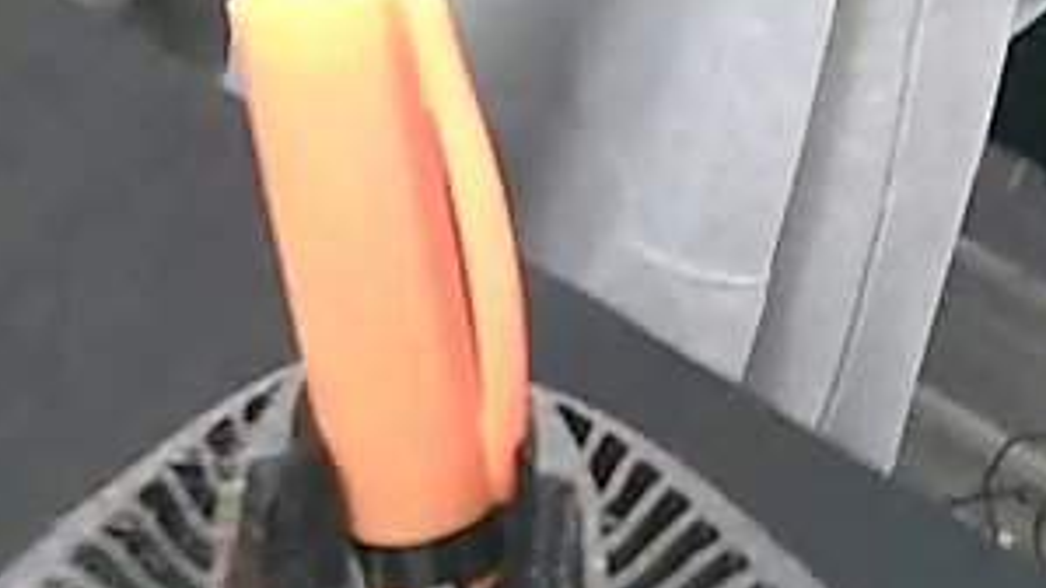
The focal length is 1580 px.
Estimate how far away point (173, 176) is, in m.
0.549
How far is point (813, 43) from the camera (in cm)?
64.5
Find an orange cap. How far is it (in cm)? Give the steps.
Location: (386, 204)
Edge pixels: (280, 262), (505, 213)
Size in the image = √((505 − 280)² + (262 − 213)²) = 230 px
Actual size ≈ 1.9 cm
Depth = focal length × actual size ÷ size in the image = 1580 × 1.9 ÷ 230 = 13.1 cm
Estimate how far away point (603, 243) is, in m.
0.720
